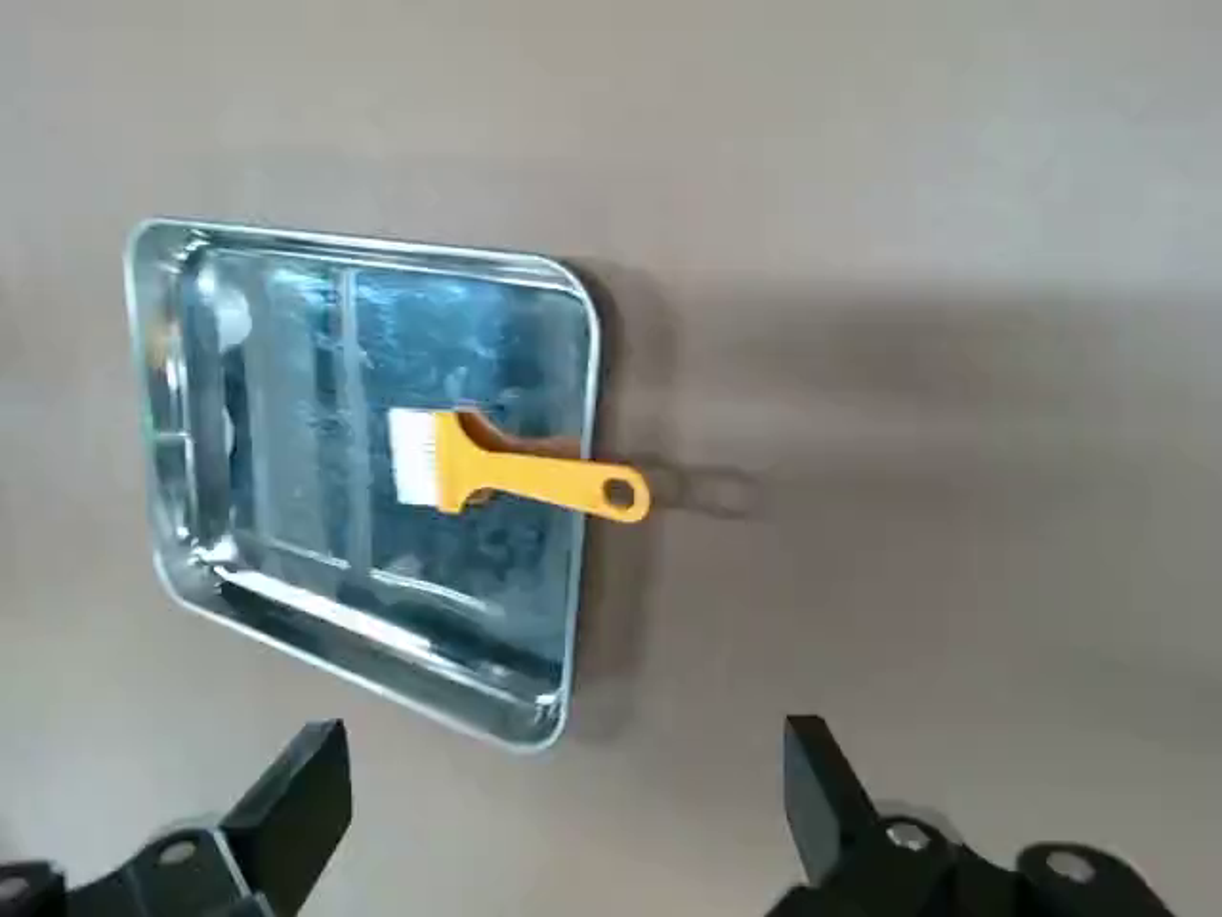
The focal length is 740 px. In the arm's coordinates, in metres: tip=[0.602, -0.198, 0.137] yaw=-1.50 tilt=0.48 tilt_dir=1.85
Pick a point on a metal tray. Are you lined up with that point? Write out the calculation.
Metal tray: pixel (277, 342)
Going straight down, the gripper lands at: (756, 538)
Error right in the image ≈ -0.241 m
Error up in the image ≈ 0.069 m
Image right, in the arm's axes = (cos(yaw), sin(yaw)) = (cos(-1.50), sin(-1.50)) = (0.071, -0.997)
Image up, in the arm's axes = (-sin(yaw), cos(yaw)) = (0.997, 0.071)
Move = error right * image right + error up * image up = -0.241 * (0.071, -0.997) + 0.069 * (0.997, 0.071) = (0.052, 0.245) m
New position = tip + move = (0.602, -0.198) + (0.052, 0.245) = (0.654, 0.047) m
Length of the move = sqrt(0.052^2 + 0.245^2) = 0.250 m
Lined up (within 0.02 m)? 0.250 >= 0.02, so no
